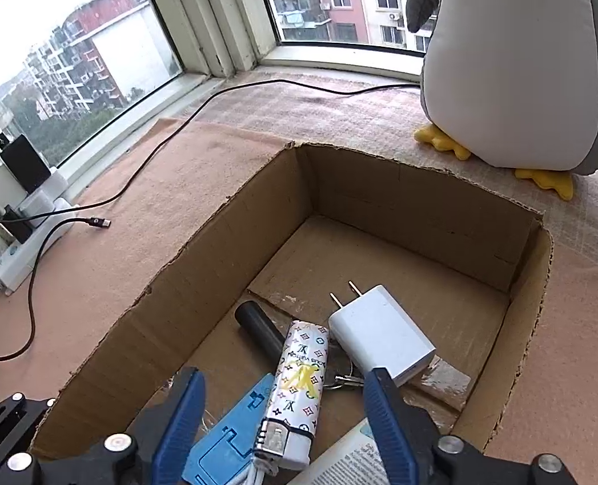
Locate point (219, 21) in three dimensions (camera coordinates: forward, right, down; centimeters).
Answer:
(45.1, -11.4, -34.1)

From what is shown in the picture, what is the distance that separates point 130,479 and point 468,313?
18.6 cm

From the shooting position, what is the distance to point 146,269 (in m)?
0.27

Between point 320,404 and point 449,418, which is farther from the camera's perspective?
point 320,404

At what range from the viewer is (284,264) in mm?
235

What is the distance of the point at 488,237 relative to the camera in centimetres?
17.7

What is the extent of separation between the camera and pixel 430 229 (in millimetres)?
203

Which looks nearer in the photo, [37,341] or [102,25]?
[37,341]

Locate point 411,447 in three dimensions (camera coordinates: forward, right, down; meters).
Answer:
(0.071, 0.028, 0.048)

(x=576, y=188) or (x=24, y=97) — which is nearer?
(x=576, y=188)

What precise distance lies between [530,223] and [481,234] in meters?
0.03

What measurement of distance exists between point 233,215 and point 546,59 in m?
0.25

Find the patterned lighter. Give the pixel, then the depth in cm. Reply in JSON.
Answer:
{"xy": [296, 396], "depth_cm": 15.4}

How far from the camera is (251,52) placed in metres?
0.50

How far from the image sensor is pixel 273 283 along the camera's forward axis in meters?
0.23

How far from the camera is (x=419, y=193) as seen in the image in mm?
193

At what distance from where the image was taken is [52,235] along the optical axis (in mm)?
333

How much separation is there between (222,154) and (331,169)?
0.17 m
